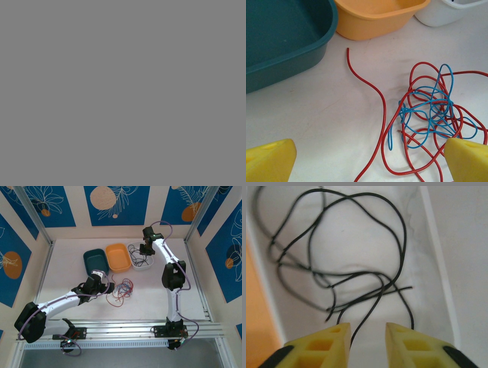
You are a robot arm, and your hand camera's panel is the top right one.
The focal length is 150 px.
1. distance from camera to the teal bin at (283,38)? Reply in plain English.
19.6 cm or so.
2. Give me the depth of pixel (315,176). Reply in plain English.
Approximately 16.1 cm.
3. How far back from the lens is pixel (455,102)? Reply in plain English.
Roughly 25.4 cm from the viewpoint.
